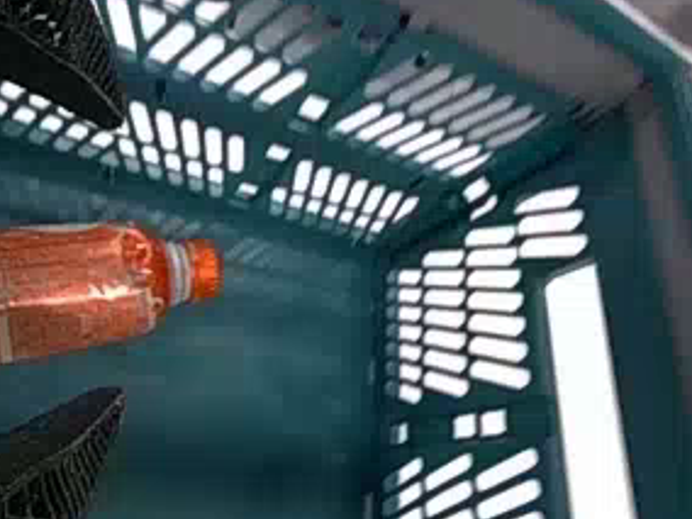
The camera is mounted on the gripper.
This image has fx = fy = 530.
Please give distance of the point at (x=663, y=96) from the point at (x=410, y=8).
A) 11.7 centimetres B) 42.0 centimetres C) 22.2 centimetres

A

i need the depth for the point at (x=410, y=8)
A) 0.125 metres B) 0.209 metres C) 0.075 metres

B

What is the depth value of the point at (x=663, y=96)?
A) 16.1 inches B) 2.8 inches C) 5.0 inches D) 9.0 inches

D

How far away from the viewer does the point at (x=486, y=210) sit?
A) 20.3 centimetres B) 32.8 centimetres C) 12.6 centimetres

B

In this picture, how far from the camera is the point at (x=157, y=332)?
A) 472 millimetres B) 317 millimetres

B

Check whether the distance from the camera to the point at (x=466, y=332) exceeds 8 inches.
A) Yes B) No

A

